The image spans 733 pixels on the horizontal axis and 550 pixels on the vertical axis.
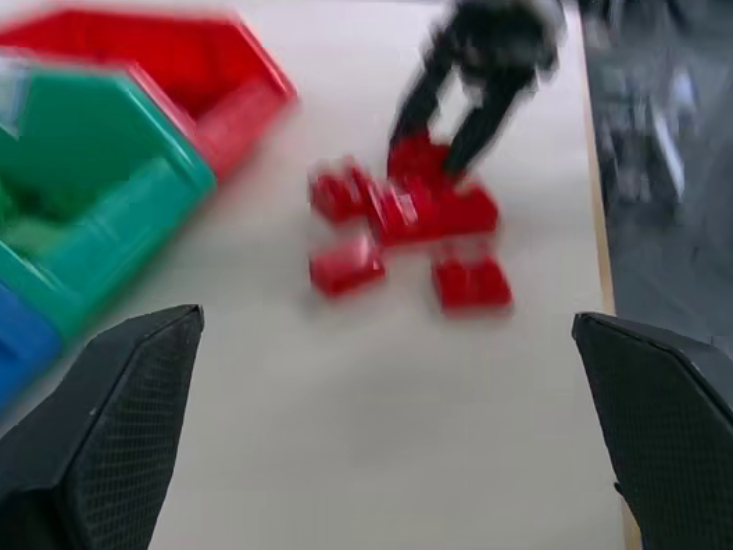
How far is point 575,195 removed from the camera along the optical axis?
35.7 cm

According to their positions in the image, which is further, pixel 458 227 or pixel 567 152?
pixel 567 152

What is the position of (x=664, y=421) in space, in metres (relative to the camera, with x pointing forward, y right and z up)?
(0.074, 0.040, -0.020)

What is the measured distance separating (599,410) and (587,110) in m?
0.40

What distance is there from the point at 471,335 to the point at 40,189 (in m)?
0.23

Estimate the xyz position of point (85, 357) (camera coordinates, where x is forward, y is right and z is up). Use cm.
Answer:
(7.0, -3.7, -1.1)

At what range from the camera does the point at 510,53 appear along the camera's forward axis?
0.963 ft

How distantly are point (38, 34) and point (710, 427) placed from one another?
1.424ft

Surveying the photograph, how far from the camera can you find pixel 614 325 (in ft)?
0.30

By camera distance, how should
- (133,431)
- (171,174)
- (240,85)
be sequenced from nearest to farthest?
(133,431), (171,174), (240,85)

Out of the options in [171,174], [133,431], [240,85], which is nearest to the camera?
[133,431]

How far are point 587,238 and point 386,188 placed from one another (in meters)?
0.12

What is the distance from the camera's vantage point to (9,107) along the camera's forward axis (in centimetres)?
26.1

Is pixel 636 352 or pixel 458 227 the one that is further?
pixel 458 227

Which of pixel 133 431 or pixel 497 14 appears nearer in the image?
pixel 133 431

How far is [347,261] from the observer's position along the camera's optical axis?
0.26 metres

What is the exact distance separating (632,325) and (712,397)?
0.97 inches

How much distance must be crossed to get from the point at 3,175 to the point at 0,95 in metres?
0.05

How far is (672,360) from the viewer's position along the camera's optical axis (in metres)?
0.07

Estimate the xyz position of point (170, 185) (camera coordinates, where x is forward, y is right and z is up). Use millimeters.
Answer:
(244, -88, 40)

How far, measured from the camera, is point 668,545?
0.245 feet

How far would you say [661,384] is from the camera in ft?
0.25

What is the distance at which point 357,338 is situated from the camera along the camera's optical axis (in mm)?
257
